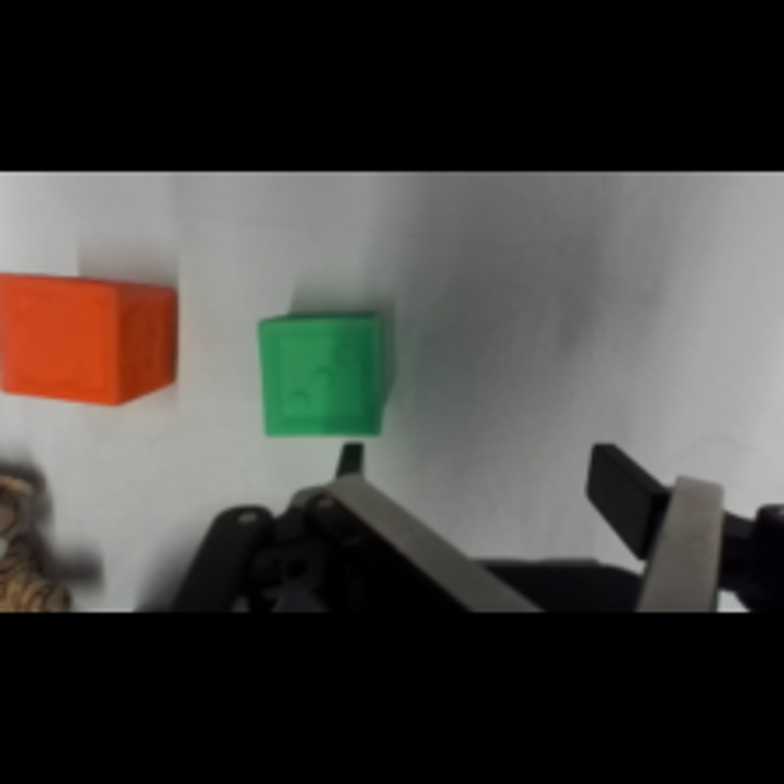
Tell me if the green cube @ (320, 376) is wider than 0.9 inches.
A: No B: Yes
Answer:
B
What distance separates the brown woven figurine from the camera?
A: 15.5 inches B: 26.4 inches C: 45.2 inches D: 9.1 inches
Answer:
D
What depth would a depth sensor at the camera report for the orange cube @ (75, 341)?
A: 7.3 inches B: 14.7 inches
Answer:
A
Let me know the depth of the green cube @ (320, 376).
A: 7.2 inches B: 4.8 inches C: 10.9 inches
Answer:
A
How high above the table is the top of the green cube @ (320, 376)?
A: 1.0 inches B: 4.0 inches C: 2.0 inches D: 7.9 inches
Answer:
C
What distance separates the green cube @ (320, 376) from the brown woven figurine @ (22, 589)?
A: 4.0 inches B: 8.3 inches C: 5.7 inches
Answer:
B
